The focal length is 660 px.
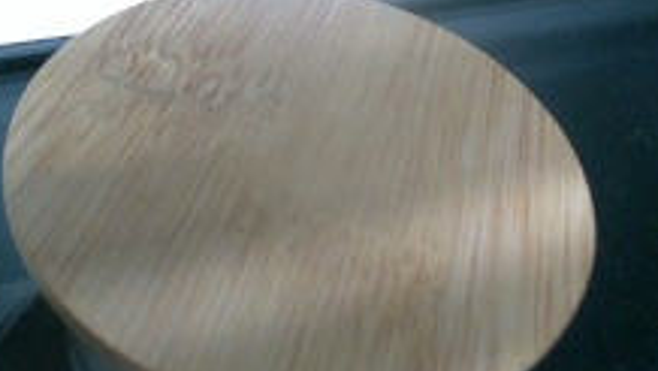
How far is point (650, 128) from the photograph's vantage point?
220mm

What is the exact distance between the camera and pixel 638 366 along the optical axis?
159 millimetres

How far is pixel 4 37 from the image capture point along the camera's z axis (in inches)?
9.28

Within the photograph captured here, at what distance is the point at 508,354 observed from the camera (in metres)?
0.059

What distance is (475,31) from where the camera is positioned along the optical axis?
0.243 metres

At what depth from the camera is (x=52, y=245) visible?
0.058 metres

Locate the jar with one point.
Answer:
(297,288)

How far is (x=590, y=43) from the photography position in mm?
248

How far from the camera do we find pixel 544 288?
0.214 ft
